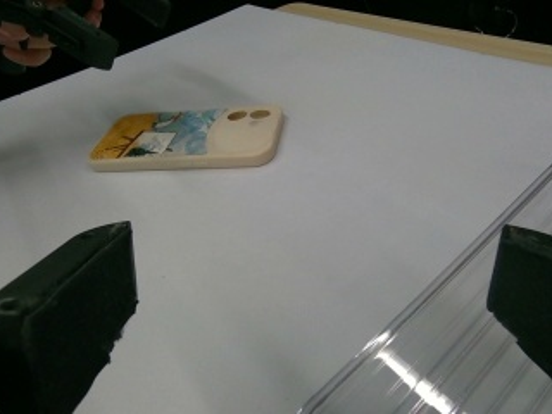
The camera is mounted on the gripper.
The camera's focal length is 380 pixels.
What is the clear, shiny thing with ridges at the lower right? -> It looks like a transparent plastic tray or lid with parallel ridges.
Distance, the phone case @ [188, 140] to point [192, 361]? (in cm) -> Looks like 18.9cm.
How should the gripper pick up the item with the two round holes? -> Grip it gently by its side edges.
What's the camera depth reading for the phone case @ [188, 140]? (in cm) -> Its depth is about 31.7cm.
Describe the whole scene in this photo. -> A cream phone case with a colourful picture on its back lies on a white surface. A clear plastic item with ridges sits at the lower right, and dark gripper jaws show at the left and right edges. Another dark gripper and part of a hand are visible at the top left against a dark background.
